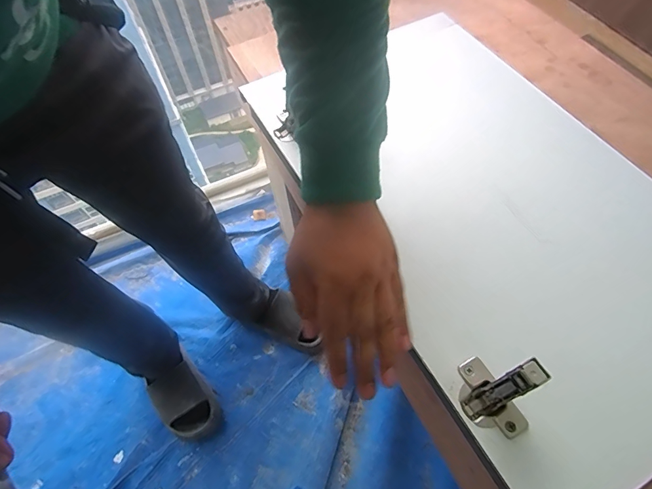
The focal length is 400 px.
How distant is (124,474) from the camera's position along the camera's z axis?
33.20 inches

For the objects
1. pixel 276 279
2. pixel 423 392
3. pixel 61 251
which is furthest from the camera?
pixel 276 279

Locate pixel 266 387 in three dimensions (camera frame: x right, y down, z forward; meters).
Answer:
(-0.141, 0.337, 0.937)

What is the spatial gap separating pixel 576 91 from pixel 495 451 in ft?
1.534

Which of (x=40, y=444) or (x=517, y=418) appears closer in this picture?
(x=517, y=418)

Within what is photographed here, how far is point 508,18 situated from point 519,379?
56.4cm

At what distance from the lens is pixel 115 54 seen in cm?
45.7

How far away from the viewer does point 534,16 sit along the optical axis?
0.591 meters

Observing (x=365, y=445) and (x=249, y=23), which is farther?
(x=365, y=445)

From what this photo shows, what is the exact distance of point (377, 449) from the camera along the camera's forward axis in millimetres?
850

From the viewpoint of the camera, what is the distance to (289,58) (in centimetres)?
31.2

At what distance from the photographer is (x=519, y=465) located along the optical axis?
29.3 centimetres

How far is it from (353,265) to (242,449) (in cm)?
74.5

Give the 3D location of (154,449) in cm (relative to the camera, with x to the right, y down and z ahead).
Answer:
(-37.2, 44.7, 86.5)

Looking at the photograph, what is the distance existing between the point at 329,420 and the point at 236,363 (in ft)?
0.858

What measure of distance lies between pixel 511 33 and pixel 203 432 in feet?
3.141

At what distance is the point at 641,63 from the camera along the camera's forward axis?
21.41 inches

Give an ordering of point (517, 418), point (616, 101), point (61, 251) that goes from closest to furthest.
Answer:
point (517, 418) → point (616, 101) → point (61, 251)

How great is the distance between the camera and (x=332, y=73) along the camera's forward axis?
0.299 metres

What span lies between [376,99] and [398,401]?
2.473ft

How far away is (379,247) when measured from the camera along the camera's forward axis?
32.3 cm

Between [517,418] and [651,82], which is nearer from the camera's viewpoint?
[517,418]

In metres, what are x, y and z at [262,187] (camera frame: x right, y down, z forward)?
(-0.189, -0.168, 1.179)
